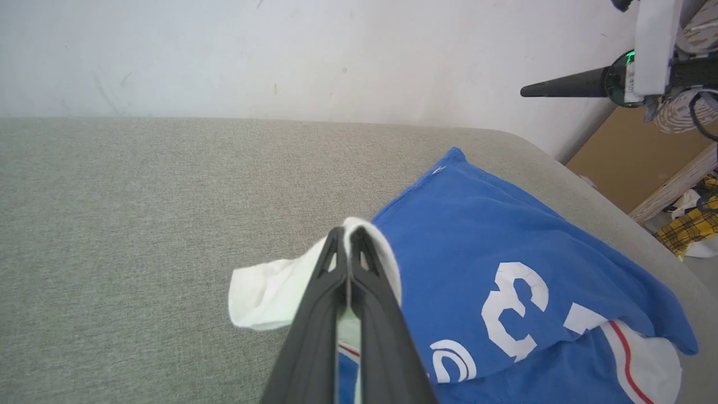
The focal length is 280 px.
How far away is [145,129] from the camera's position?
0.32 meters

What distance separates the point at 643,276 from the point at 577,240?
7.1 centimetres

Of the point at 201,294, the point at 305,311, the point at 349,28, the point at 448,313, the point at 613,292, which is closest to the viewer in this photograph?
the point at 305,311

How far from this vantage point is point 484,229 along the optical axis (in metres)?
0.29

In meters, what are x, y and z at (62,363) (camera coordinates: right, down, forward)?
(-0.161, 0.088, 0.142)

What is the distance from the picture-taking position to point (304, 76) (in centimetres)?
50.7

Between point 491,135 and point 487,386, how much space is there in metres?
0.48

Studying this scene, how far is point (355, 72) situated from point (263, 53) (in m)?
0.17

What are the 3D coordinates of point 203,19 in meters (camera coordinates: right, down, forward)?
(-0.228, -0.269, 0.395)

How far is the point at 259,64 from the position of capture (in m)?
0.47

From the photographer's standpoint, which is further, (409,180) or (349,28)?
(349,28)

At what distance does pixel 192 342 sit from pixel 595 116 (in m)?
1.26

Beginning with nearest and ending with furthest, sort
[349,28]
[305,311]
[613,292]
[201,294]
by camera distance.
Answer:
1. [305,311]
2. [201,294]
3. [613,292]
4. [349,28]

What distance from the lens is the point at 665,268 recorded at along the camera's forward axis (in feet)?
1.22

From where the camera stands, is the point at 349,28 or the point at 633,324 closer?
the point at 633,324

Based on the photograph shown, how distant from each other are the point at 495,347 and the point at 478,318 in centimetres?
2.2

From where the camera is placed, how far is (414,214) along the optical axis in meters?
0.29

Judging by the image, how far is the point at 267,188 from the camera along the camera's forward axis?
0.27m

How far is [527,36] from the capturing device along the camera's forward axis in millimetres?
607

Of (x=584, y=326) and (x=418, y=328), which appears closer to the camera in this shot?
(x=418, y=328)

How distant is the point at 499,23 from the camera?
0.56m

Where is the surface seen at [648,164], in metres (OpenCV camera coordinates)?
(0.855, -0.110, 0.789)

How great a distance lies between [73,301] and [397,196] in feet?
0.86
